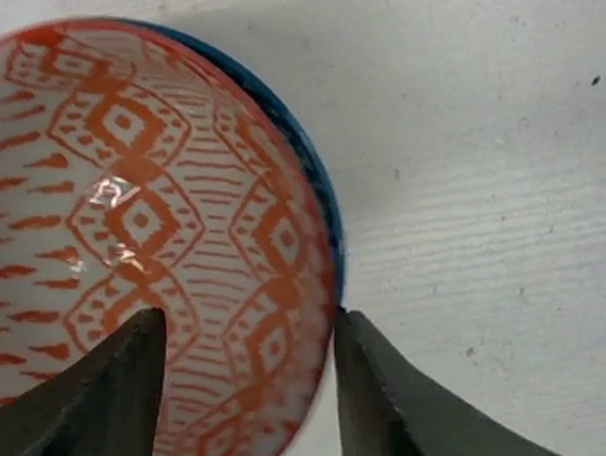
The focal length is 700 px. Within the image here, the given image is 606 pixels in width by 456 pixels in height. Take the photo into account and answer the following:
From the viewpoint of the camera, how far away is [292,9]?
0.685 ft

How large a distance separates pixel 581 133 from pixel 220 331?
12.7 cm

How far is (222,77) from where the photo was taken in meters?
0.16

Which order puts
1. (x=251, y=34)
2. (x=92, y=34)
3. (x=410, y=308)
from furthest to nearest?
1. (x=410, y=308)
2. (x=251, y=34)
3. (x=92, y=34)

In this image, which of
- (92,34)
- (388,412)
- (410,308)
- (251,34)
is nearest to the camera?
(388,412)

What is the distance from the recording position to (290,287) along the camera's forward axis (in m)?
0.16

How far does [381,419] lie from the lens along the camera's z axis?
0.09 metres

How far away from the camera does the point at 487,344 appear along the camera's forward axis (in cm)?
23.7

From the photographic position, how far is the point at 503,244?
22.6cm

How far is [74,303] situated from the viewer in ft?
0.58

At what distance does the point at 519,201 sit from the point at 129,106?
125 mm

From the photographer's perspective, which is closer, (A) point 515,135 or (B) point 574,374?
(A) point 515,135

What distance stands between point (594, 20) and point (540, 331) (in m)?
0.10

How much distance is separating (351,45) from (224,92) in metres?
0.07

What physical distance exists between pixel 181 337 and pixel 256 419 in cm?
2.7

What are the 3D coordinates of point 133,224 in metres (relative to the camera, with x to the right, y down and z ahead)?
(-0.042, -0.001, 0.169)

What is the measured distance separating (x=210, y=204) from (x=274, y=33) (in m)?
0.07

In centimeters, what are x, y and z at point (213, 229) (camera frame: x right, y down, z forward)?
(-2.1, 0.0, 16.4)

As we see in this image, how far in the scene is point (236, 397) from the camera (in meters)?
0.16

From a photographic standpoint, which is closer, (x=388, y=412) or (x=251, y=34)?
(x=388, y=412)

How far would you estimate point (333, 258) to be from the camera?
0.16 meters

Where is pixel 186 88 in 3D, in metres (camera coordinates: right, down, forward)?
(-0.027, -0.032, 0.159)

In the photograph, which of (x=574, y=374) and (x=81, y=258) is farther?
(x=574, y=374)
